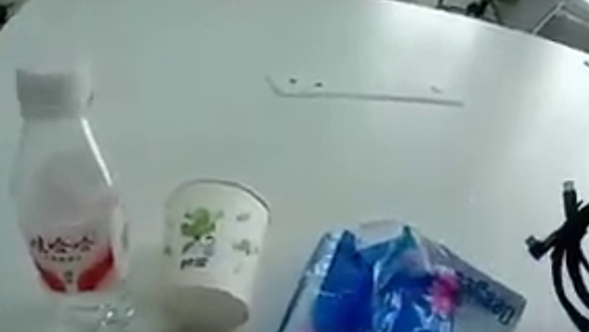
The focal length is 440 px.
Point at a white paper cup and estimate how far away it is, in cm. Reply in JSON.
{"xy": [216, 220], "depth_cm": 25.5}
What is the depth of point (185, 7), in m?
0.718
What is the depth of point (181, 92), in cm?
47.7
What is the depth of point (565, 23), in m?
2.064
